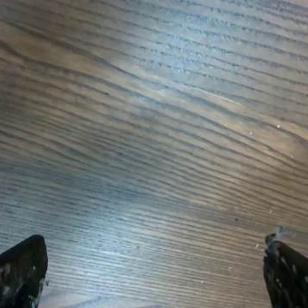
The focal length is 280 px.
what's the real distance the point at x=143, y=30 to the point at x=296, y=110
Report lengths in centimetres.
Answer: Best guess: 11.0cm.
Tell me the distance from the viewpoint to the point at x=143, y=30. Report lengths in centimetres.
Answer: I'd say 15.0cm.
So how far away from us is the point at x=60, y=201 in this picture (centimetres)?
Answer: 17.5cm.
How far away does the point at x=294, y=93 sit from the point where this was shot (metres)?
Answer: Roughly 0.175m from the viewpoint.
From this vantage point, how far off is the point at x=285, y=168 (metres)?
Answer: That's 0.193m.
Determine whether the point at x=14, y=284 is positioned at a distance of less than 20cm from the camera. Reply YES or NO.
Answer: YES
